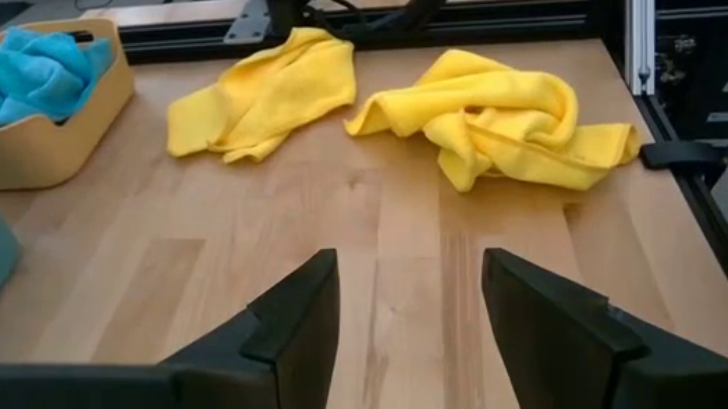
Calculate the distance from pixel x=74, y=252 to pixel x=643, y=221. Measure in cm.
45.0
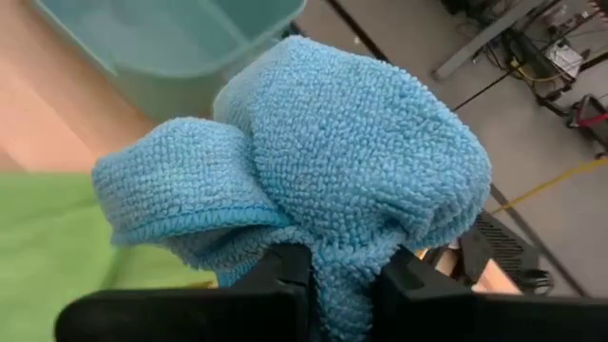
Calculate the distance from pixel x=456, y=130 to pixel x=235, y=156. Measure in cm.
6.1
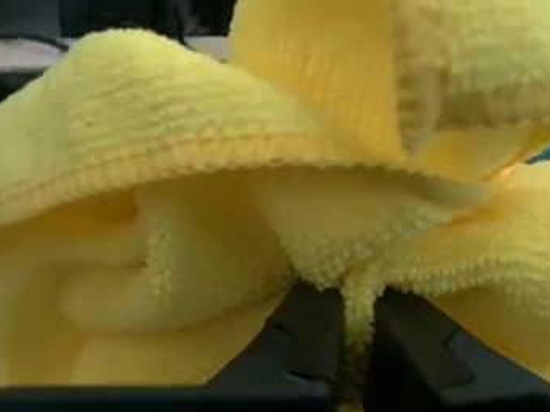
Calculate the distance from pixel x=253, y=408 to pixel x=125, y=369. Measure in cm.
8.4
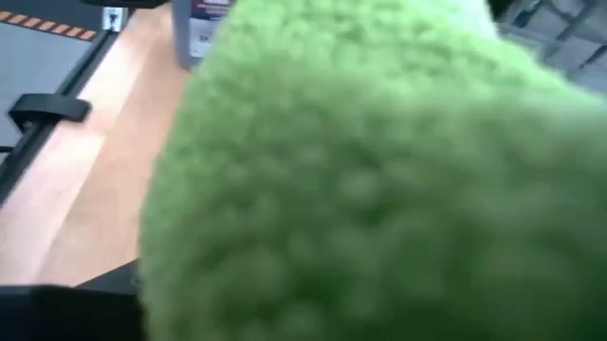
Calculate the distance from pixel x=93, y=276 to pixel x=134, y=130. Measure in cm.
14.6
